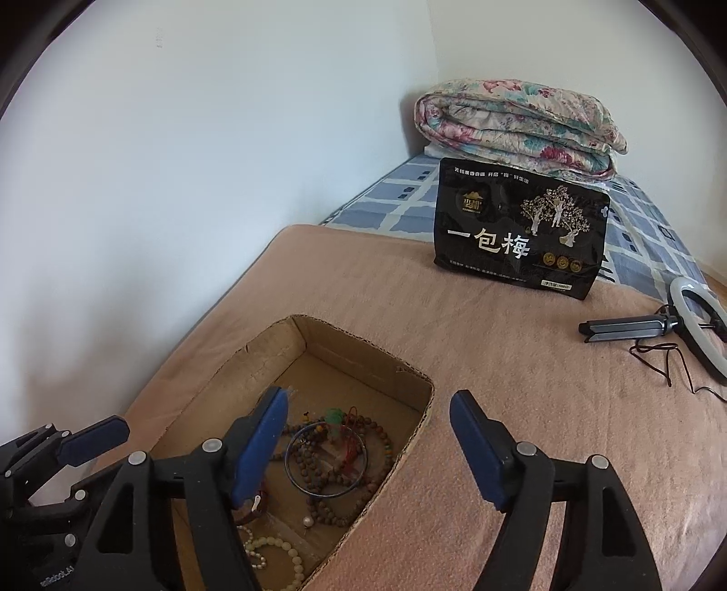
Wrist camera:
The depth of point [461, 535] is 16.0 cm.
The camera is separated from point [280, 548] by 16.2 cm.
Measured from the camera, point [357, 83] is 54.4 cm away.
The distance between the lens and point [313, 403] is 26.2 cm.
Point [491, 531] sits 15.7 cm from the camera.
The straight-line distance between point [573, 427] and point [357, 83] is 82.4 cm.
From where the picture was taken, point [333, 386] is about 27.3 cm away.
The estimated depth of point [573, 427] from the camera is 19.9 cm.
